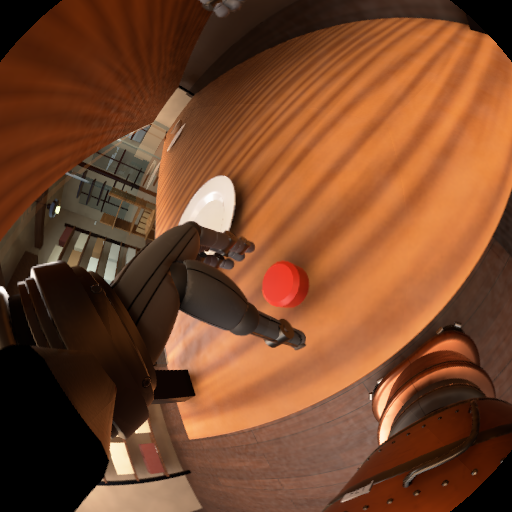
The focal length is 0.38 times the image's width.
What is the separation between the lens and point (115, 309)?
4.2 centimetres

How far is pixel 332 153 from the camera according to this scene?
195 mm

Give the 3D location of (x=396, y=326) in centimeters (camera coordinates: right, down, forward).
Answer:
(10.4, 5.2, 11.1)

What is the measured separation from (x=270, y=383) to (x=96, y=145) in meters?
0.91

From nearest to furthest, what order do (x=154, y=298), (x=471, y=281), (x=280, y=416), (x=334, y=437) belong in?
(x=154, y=298) → (x=280, y=416) → (x=471, y=281) → (x=334, y=437)

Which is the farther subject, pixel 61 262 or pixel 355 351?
pixel 355 351

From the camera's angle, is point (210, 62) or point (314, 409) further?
point (210, 62)

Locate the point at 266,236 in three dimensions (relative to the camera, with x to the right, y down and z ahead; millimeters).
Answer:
(13, -24, 235)

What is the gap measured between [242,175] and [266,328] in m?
0.29

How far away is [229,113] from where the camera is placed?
0.52 meters

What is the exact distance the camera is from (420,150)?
11.8cm

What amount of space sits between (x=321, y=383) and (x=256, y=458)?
1.76 metres

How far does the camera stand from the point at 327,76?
237 millimetres

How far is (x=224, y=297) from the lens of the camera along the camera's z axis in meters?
0.08

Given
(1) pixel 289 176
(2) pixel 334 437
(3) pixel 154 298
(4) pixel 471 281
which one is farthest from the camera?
(2) pixel 334 437

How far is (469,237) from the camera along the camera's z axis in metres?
0.08

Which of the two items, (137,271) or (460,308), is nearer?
(137,271)

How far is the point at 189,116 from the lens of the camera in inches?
53.03

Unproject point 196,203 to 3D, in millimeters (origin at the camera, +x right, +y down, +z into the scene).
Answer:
(-127, -112, 388)

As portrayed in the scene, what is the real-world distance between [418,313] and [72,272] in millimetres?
184

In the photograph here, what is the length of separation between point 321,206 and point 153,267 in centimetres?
17.2

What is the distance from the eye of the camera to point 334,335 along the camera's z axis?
0.14 meters

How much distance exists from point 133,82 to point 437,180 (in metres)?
0.91
